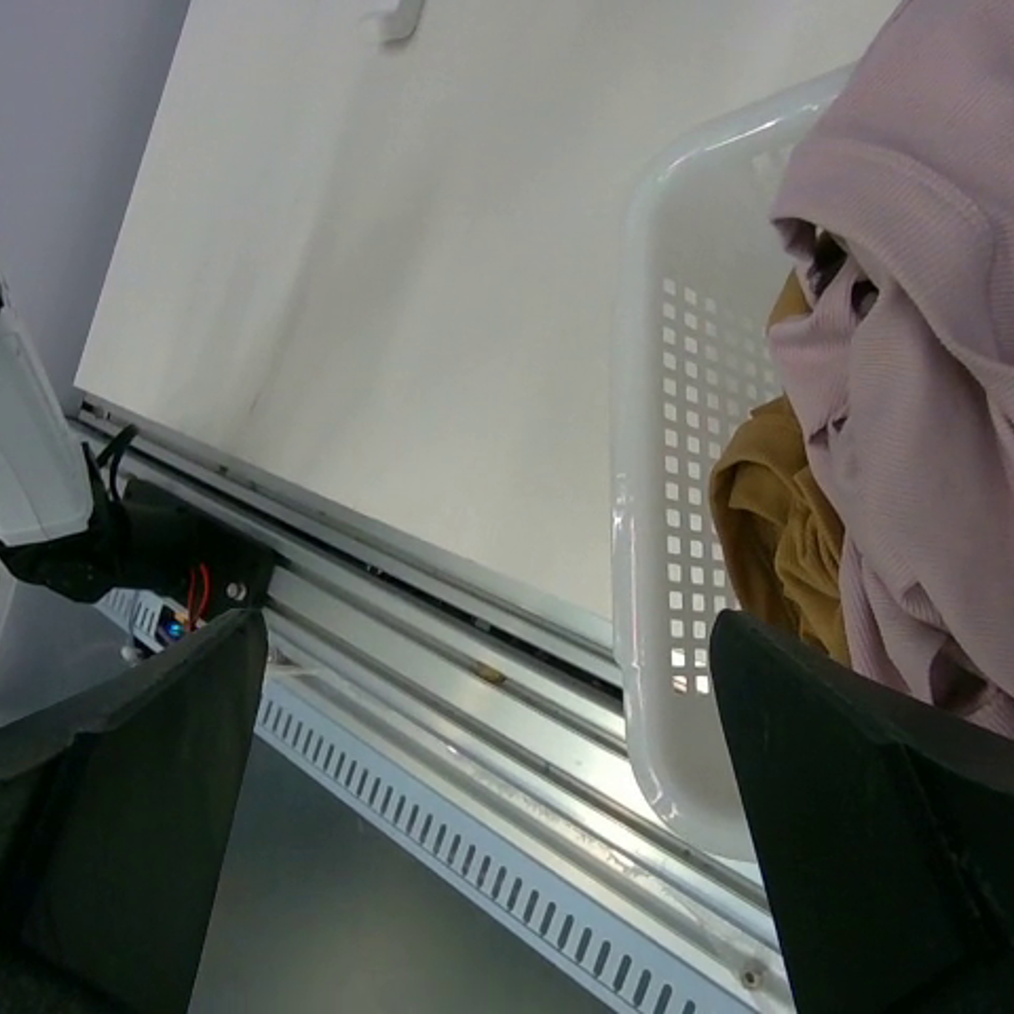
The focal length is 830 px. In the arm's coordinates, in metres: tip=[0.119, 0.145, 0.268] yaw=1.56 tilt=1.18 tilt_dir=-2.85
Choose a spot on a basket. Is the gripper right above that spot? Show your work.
Basket: pixel (706, 265)
Going straight down, the gripper lands at: (851, 659)
Error right in the image ≈ -0.023 m
Error up in the image ≈ 0.157 m
Image right, in the arm's axes = (cos(yaw), sin(yaw)) = (cos(1.56), sin(1.56)) = (0.011, 1.000)
Image up, in the arm's axes = (-sin(yaw), cos(yaw)) = (-1.000, 0.011)
Move = error right · image right + error up · image up = -0.023 · (0.011, 1.000) + 0.157 · (-1.000, 0.011) = (-0.157, -0.021) m
New position = tip + move = (0.119, 0.145) + (-0.157, -0.021) = (-0.038, 0.124) m
Length of the move = √((-0.157)² + (-0.021)²) = 0.158 m
Lined up (within 0.02 m)? 0.158 ≥ 0.02, so no
